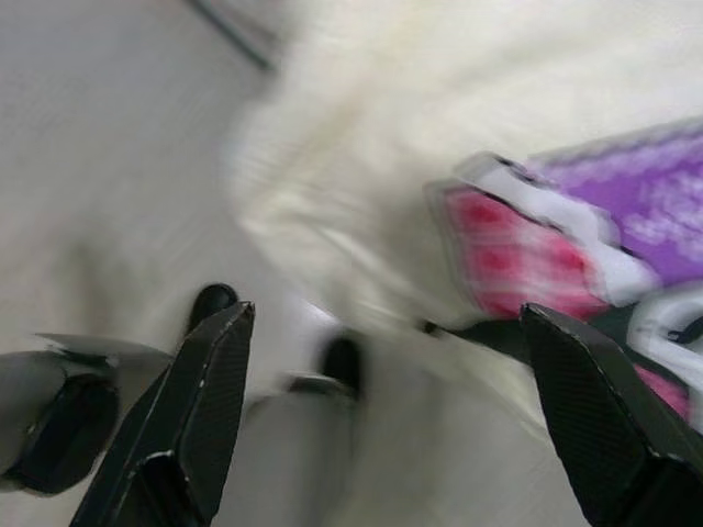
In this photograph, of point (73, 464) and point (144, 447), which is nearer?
point (144, 447)

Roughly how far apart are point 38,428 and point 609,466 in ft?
1.042

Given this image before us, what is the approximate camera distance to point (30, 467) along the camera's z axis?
0.272m

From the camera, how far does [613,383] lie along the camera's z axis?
75 millimetres

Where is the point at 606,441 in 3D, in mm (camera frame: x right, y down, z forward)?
(44, 32, 76)

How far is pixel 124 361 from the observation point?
0.345 metres

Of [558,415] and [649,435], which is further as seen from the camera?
[558,415]

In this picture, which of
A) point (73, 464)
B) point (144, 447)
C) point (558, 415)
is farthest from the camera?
point (73, 464)

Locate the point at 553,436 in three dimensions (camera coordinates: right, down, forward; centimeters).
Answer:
(4.3, 3.8, 9.5)

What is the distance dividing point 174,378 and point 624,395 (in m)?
0.077

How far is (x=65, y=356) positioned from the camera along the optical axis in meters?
0.315

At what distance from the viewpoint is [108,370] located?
32.7 centimetres

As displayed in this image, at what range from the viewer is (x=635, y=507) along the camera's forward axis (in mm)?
71

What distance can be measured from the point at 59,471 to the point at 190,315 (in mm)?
379

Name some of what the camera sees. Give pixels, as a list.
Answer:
- hanging blanket [439,176]

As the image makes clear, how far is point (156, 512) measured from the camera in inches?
2.70

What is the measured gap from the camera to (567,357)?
0.294 ft
